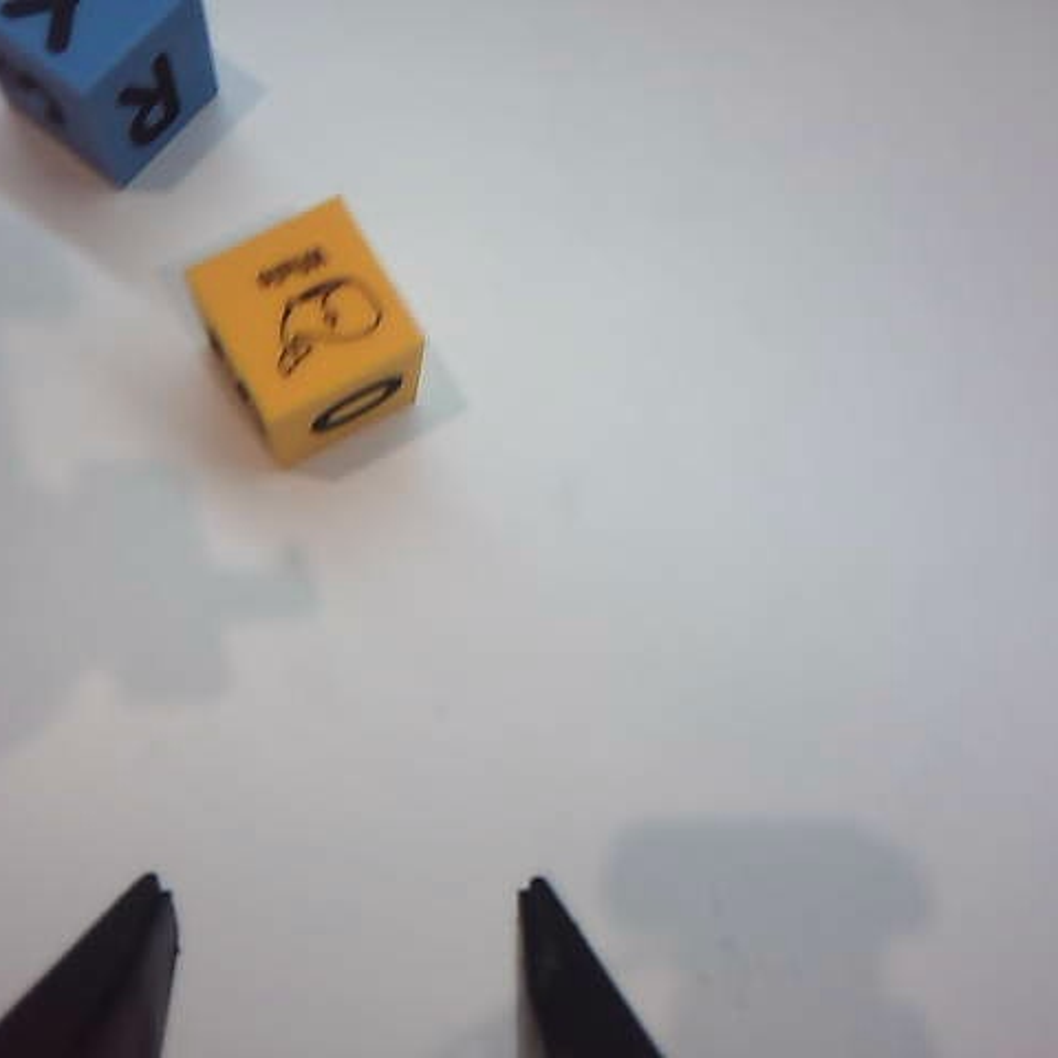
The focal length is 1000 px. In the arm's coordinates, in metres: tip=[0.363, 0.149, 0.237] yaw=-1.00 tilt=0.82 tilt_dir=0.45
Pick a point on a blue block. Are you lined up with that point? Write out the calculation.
Blue block: at (104, 76)
Spot straight below the gripper: (329, 833)
Gap right in the image ≈ -0.075 m
Gap up in the image ≈ 0.210 m
Image right, in the arm's axes = (cos(yaw), sin(yaw)) = (cos(-1.00), sin(-1.00)) = (0.540, -0.841)
Image up, in the arm's axes = (-sin(yaw), cos(yaw)) = (0.841, 0.540)
Move = gap right × image right + gap up × image up = -0.075 × (0.540, -0.841) + 0.210 × (0.841, 0.540) = (0.136, 0.176) m
New position = tip + move = (0.363, 0.149) + (0.136, 0.176) = (0.499, 0.325) m
Distance to move = √(0.136² + 0.176²) = 0.222 m
Lined up (within 0.02 m)? 0.222 ≥ 0.02, so no
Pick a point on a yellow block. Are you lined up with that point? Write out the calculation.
Yellow block: at (305, 331)
Spot straight below the gripper: (329, 833)
Gap right in the image ≈ -0.013 m
Gap up in the image ≈ 0.134 m
Image right, in the arm's axes = (cos(yaw), sin(yaw)) = (cos(-1.00), sin(-1.00)) = (0.540, -0.841)
Image up, in the arm's axes = (-sin(yaw), cos(yaw)) = (0.841, 0.540)
Move = gap right × image right + gap up × image up = -0.013 × (0.540, -0.841) + 0.134 × (0.841, 0.540) = (0.106, 0.083) m
New position = tip + move = (0.363, 0.149) + (0.106, 0.083) = (0.469, 0.232) m
Distance to move = √(0.106² + 0.083²) = 0.135 m
Lined up (within 0.02 m)? 0.135 ≥ 0.02, so no
